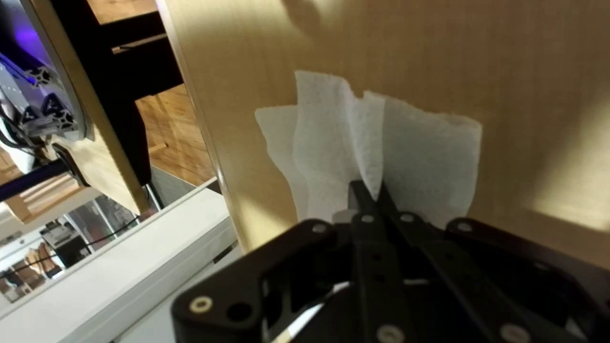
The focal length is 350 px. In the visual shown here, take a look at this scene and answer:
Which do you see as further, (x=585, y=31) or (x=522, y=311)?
(x=585, y=31)

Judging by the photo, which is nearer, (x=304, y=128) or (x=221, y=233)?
(x=304, y=128)

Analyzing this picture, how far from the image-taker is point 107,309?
1382 millimetres

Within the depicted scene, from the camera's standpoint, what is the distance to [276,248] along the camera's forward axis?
0.358 ft

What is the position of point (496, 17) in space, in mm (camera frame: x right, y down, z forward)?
(58, -48, 108)

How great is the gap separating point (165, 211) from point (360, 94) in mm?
1912

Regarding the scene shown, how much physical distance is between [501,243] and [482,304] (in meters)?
0.04

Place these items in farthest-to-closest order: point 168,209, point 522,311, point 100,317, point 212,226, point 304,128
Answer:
point 168,209 → point 212,226 → point 100,317 → point 304,128 → point 522,311

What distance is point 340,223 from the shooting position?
137 millimetres

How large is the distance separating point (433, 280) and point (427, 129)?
70 millimetres

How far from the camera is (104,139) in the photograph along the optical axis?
1.690 feet

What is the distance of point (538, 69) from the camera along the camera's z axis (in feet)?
0.35

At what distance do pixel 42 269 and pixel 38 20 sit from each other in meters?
2.67

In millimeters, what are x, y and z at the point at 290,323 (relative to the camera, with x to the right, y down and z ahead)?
(-5, 48, 111)

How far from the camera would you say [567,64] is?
102mm

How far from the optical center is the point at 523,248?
4.25 inches

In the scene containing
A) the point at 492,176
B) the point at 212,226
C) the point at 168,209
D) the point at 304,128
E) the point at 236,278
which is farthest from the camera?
the point at 168,209

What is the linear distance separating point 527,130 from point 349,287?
8.1 centimetres

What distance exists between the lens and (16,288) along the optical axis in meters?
2.38

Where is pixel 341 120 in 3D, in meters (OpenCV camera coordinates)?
(0.017, -0.025, 0.170)

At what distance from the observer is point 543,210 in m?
0.13

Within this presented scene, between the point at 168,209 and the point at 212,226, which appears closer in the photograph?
the point at 212,226

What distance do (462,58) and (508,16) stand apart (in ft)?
0.06
